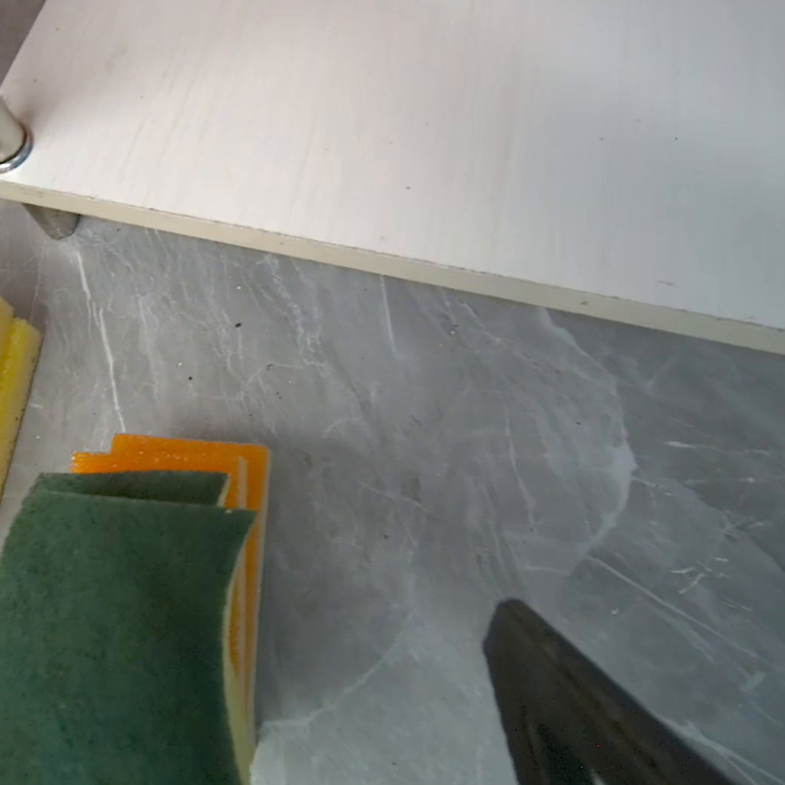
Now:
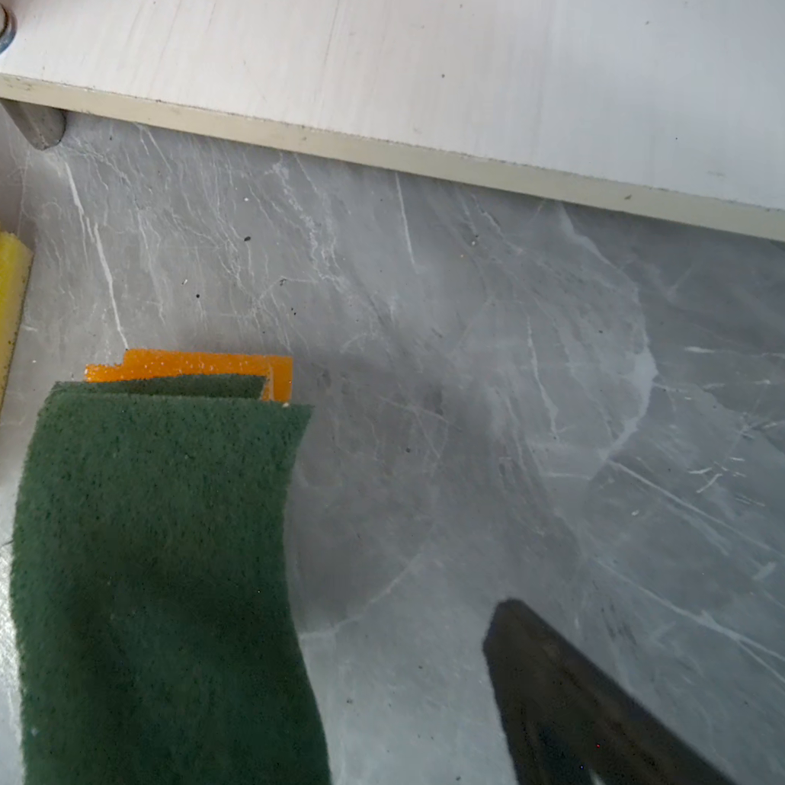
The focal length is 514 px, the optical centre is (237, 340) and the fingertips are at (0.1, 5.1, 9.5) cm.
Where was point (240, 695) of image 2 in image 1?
out of view
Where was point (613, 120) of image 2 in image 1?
[567, 230]
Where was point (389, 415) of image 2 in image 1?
[368, 501]
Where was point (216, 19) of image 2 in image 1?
[206, 135]
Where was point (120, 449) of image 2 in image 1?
[80, 546]
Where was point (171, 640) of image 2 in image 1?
[112, 732]
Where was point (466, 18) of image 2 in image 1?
[431, 135]
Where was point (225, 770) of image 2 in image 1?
out of view
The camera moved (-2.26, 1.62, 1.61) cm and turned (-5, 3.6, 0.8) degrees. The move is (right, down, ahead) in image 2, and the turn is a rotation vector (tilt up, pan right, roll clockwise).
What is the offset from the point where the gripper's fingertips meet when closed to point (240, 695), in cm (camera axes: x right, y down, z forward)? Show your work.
In image 1: out of view, so can't triangulate
Estimated depth ≈ 11.0 cm
Right of the camera ≈ 0.1 cm
Down from the camera ≈ 7.1 cm
Offset = (right, down, depth) − fingertips = (0.1, 7.1, 11.0) − (0.1, 5.1, 9.5) = (0.0, 2.0, 1.5) cm
Between the fingers? no
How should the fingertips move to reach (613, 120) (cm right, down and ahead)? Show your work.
In image 1: (567, 230)
Lens distortion: small
With the camera's turn undone = (567, 230) rotated by (5, -3.6, -0.8) degrees = (528, 183)
Disparity in x = 528 − 613 = -85 px
Pixels from centre = 528 − 237 = 291 px
Depth = (focal length × move right − pixels from centre × move ahead) / disparity = (514 × (-2.26) − 291 × 1.61) / (-85) = (-1161.64 − 468.51) / (-85) = -1630.15 / (-85) = 19.2 cm
Right of the camera ≈ 14.1 cm
Down from the camera ≈ -7.7 cm
Offset = (right, down, depth) − fingertips = (14.1, -7.7, 19.2) − (0.1, 5.1, 9.5) = (14.0, -12.8, 9.7) cm
Between the fingers? no
